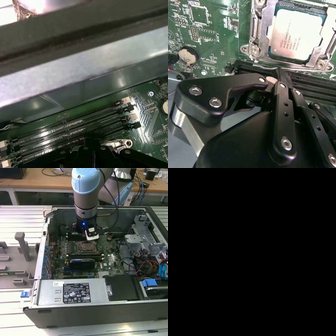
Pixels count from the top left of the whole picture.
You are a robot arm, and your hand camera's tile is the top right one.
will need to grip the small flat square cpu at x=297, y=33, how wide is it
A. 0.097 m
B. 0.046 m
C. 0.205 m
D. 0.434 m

B

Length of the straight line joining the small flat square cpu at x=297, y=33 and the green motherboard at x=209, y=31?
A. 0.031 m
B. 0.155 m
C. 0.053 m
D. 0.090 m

D

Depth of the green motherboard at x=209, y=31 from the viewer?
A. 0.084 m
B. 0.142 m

B

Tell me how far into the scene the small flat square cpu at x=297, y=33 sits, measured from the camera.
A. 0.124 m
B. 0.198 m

A

